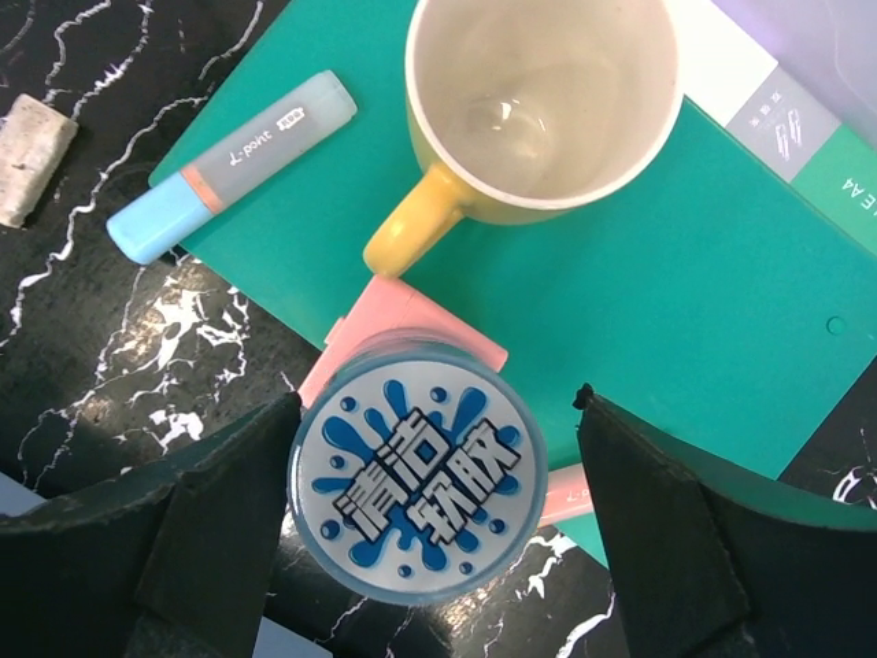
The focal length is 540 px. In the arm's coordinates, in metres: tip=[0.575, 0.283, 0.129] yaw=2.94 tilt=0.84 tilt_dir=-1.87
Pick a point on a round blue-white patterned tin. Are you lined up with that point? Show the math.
Round blue-white patterned tin: at (418, 473)
Where the gripper would land if lowered straight down: (437, 404)
Offset right in the image ≈ -0.007 m
Offset up in the image ≈ -0.013 m
Image right, in the arm's axes = (cos(yaw), sin(yaw)) = (cos(2.94), sin(2.94)) = (-0.980, 0.200)
Image up, in the arm's axes = (-sin(yaw), cos(yaw)) = (-0.200, -0.980)
Move = offset right * image right + offset up * image up = -0.007 * (-0.980, 0.200) + (-0.013) * (-0.200, -0.980) = (0.009, 0.011) m
Goal = tip + move = (0.575, 0.283) + (0.009, 0.011) = (0.584, 0.294) m
Length of the move = sqrt(0.009^2 + 0.011^2) = 0.014 m
Lined up (within 0.02 m)? 0.014 < 0.02, so yes
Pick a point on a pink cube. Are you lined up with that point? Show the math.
Pink cube: at (399, 322)
Where the gripper would land if lowered straight down: (437, 404)
Offset right in the image ≈ -0.010 m
Offset up in the image ≈ 0.022 m
Image right, in the arm's axes = (cos(yaw), sin(yaw)) = (cos(2.94), sin(2.94)) = (-0.980, 0.200)
Image up, in the arm's axes = (-sin(yaw), cos(yaw)) = (-0.200, -0.980)
Move = offset right * image right + offset up * image up = -0.010 * (-0.980, 0.200) + 0.022 * (-0.200, -0.980) = (0.005, -0.024) m
Goal = tip + move = (0.575, 0.283) + (0.005, -0.024) = (0.580, 0.259) m
Length of the move = sqrt(0.005^2 + (-0.024)^2) = 0.025 m
Lined up (within 0.02 m)? 0.025 >= 0.02, so no
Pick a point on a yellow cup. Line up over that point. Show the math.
Yellow cup: at (541, 111)
Where the gripper would land if lowered straight down: (437, 404)
Offset right in the image ≈ 0.055 m
Offset up in the image ≈ 0.115 m
Image right, in the arm's axes = (cos(yaw), sin(yaw)) = (cos(2.94), sin(2.94)) = (-0.980, 0.200)
Image up, in the arm's axes = (-sin(yaw), cos(yaw)) = (-0.200, -0.980)
Move = offset right * image right + offset up * image up = 0.055 * (-0.980, 0.200) + 0.115 * (-0.200, -0.980) = (-0.077, -0.102) m
Goal = tip + move = (0.575, 0.283) + (-0.077, -0.102) = (0.498, 0.181) m
Length of the move = sqrt((-0.077)^2 + (-0.102)^2) = 0.128 m
Lined up before the move (within 0.02 m)? 0.128 >= 0.02, so no
